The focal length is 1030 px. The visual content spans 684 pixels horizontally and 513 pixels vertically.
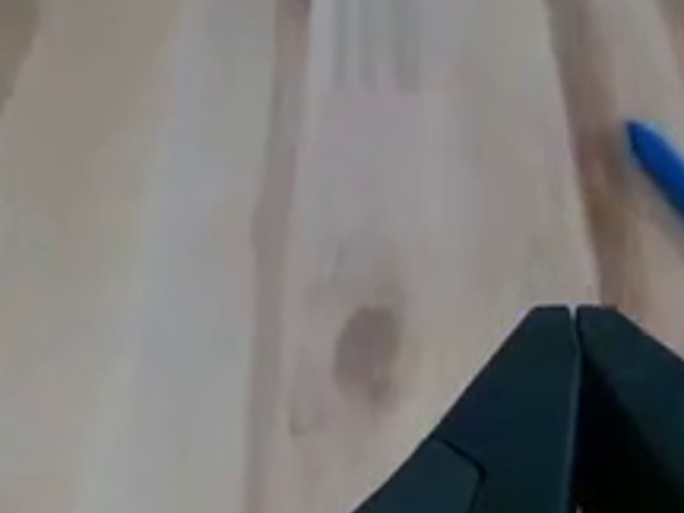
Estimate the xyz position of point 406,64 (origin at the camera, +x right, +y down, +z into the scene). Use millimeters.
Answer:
(23, -66, 352)

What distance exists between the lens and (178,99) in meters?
0.341

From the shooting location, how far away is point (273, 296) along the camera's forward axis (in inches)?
11.36

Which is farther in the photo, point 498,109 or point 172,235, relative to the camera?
point 498,109

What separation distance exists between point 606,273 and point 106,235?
143 millimetres

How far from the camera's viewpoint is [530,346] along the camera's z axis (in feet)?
0.305

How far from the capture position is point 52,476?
0.840 feet

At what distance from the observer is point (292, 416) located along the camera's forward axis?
0.865 ft

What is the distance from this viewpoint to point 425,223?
0.304 metres

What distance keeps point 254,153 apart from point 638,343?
0.242m

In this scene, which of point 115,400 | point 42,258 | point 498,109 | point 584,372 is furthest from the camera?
point 498,109

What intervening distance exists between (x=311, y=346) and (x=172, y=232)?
2.27 inches

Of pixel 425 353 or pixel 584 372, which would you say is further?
pixel 425 353

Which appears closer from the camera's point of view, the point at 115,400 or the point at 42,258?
the point at 115,400

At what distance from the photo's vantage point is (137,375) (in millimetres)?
273

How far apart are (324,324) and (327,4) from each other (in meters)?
0.144

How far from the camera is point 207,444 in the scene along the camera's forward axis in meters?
0.260

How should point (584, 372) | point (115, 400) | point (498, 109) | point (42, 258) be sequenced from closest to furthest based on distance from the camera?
point (584, 372) → point (115, 400) → point (42, 258) → point (498, 109)

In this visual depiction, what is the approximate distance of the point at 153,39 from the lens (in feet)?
1.190

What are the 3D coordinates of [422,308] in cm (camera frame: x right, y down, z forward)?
(2.3, 1.4, 28.3)

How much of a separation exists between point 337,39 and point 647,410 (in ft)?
0.979

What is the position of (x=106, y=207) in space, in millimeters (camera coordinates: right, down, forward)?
(-67, -15, 312)

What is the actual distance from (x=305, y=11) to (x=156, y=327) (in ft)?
0.475
